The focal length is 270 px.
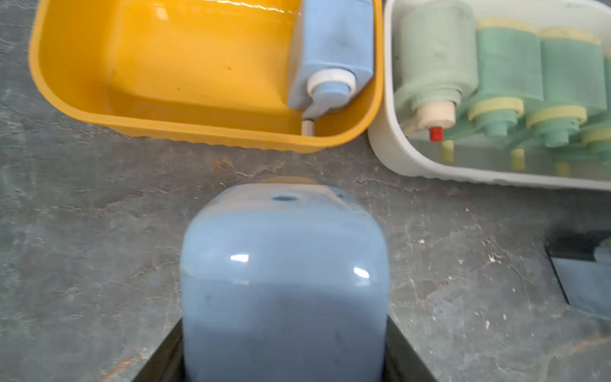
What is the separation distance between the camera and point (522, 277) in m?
0.285

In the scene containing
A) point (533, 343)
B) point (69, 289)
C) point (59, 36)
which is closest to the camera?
point (59, 36)

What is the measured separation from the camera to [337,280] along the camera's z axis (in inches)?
2.66

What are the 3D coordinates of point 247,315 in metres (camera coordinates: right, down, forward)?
(-0.014, 0.028, 0.066)

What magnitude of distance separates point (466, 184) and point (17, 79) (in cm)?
42.5

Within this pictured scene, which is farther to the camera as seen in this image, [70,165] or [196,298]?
[70,165]

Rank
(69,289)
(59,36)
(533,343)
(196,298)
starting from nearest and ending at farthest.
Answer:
(196,298) → (59,36) → (69,289) → (533,343)

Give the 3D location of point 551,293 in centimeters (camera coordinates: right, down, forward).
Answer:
(23.2, 9.1, 28.9)

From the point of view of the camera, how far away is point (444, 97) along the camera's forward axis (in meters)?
0.200

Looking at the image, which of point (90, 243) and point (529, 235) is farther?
point (529, 235)

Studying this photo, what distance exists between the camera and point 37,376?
0.187 metres

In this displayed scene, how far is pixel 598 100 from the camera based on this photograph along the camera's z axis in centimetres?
22.6

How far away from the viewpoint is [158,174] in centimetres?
22.3

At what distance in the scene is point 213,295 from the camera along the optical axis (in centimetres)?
6.5

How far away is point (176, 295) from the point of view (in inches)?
8.46

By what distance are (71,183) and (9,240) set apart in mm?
59

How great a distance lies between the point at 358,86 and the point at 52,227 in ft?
0.869

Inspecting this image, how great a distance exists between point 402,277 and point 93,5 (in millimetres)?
346

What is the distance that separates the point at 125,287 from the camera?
20.7cm

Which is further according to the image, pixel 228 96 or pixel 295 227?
pixel 228 96

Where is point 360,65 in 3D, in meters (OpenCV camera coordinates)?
(0.037, -0.082, 0.188)

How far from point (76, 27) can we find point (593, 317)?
52.0cm

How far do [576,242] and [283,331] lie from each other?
33.9cm
